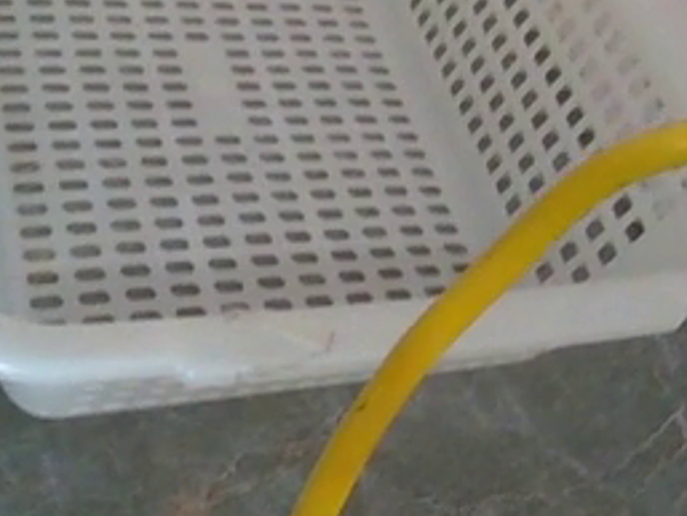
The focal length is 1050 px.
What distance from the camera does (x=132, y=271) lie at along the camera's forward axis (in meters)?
0.362

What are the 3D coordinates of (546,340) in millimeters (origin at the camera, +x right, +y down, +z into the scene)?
(51, 21, 270)

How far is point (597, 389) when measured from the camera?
0.404m

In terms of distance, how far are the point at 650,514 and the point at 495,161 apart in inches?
5.63

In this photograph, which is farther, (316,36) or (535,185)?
(316,36)

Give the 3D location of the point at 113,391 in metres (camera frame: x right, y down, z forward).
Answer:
(-0.067, 0.038, 0.303)

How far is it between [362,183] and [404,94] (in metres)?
0.059

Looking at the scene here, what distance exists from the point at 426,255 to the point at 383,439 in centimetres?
7.9

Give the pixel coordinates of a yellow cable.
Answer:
[503,266]

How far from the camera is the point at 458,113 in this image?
44.2 cm

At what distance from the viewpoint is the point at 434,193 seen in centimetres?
42.6

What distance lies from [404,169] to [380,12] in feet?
0.307

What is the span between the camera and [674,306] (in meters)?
0.290

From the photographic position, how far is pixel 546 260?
1.303 ft

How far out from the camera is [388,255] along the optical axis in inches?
15.74

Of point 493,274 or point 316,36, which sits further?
point 316,36

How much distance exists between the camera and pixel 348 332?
24.8cm

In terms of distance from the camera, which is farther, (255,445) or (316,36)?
(316,36)
